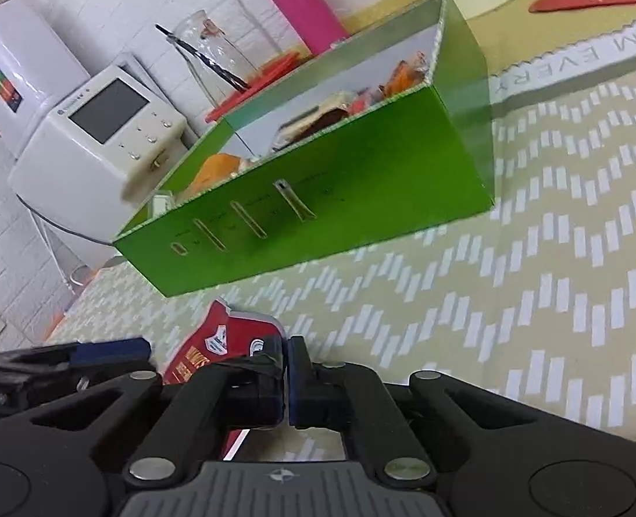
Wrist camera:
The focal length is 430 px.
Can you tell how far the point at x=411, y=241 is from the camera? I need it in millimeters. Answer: 214
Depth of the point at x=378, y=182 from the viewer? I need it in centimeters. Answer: 20.0
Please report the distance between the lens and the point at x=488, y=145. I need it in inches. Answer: 8.4
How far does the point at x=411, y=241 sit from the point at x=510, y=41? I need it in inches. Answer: 9.7
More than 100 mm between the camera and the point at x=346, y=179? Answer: Yes.
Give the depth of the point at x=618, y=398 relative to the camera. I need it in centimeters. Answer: 9.8
